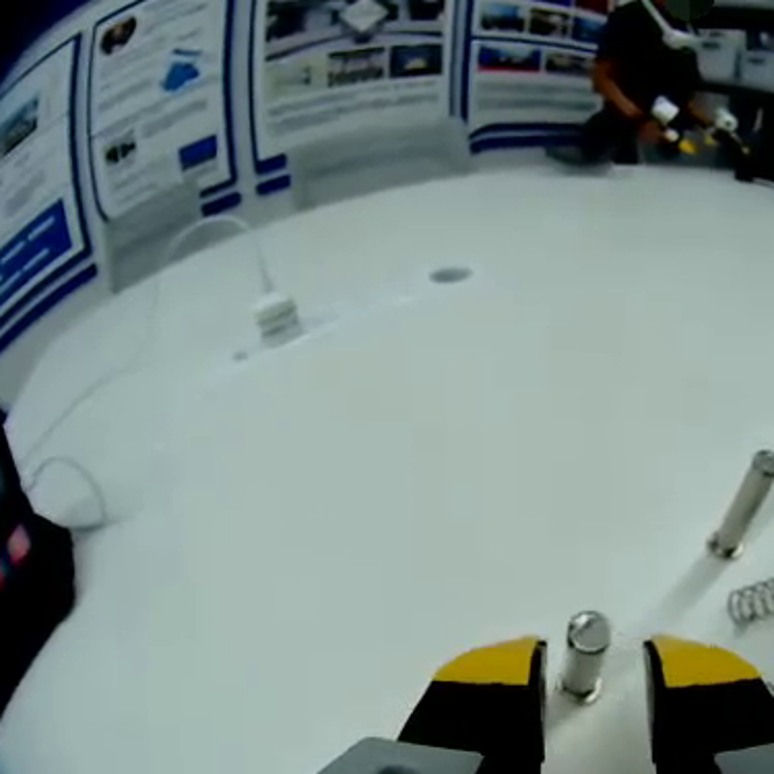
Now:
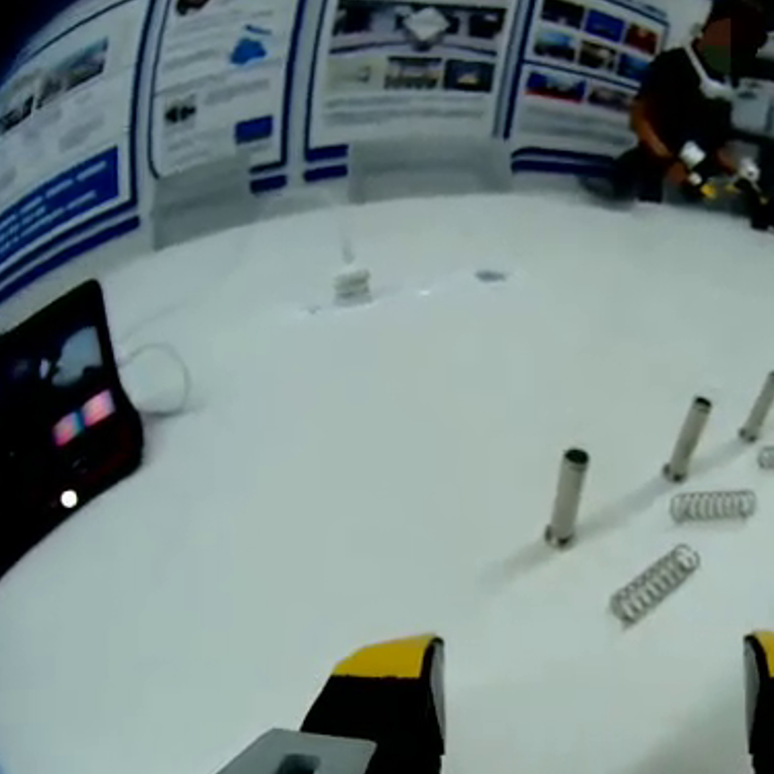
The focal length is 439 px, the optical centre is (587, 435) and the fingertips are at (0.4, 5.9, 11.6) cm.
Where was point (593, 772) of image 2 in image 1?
out of view
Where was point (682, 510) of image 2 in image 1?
[742, 605]
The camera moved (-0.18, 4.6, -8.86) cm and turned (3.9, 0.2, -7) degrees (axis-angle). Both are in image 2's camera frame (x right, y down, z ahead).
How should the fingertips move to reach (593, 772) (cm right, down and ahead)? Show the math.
Match in image 1: out of view, so can't triangulate
Depth ~ 13.3 cm
Right of the camera ~ 0.2 cm
Down from the camera ~ 13.1 cm
Offset = (right, down, depth) - fingertips = (0.2, 13.1, 13.3) - (0.4, 5.9, 11.6) = (-0.2, 7.2, 1.7) cm
Would the fingertips close on that exact spot? no
